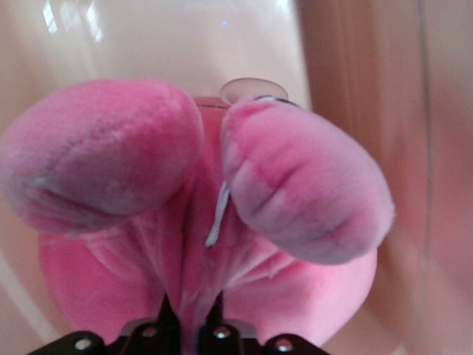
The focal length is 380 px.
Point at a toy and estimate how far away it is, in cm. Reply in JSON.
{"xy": [156, 191], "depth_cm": 13.0}
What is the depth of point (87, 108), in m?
0.125
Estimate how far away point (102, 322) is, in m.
0.151
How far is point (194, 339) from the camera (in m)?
0.128
